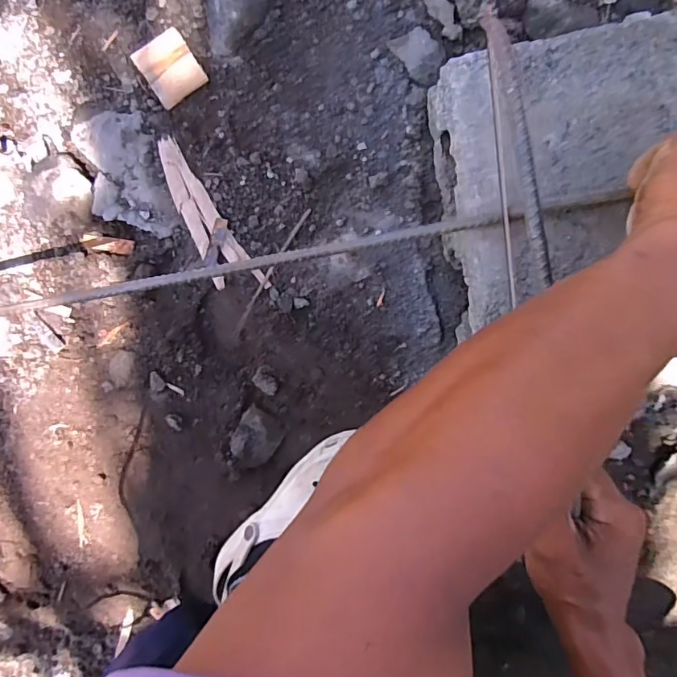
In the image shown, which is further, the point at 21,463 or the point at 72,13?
the point at 21,463

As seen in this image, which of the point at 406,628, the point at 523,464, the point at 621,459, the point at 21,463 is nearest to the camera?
the point at 406,628

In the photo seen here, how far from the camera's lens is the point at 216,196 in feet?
1.647

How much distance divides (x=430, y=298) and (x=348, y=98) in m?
0.226

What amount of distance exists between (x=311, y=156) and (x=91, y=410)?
37.5cm

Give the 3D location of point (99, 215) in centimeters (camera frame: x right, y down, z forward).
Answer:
(-25.8, -13.3, 48.8)

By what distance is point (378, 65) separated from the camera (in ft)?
1.568

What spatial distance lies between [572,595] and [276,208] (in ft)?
1.324

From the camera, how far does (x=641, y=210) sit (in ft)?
1.031

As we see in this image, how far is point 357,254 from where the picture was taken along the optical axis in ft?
1.669

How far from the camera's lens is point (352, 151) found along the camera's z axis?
0.497 m

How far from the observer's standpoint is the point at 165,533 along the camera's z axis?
57.9 centimetres

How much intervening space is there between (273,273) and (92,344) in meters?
0.218

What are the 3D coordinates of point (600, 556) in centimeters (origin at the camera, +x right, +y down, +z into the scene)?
(16.3, 13.5, 34.8)

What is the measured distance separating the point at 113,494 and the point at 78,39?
50.4cm

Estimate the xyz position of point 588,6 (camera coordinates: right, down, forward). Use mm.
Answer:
(239, -323, 471)

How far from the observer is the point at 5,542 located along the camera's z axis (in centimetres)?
58.4

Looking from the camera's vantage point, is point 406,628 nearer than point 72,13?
Yes

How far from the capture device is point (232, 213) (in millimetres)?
506

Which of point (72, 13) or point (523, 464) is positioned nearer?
point (523, 464)

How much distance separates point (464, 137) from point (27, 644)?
2.683ft

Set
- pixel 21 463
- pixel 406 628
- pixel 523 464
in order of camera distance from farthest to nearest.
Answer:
1. pixel 21 463
2. pixel 523 464
3. pixel 406 628

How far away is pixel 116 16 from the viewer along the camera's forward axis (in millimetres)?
457
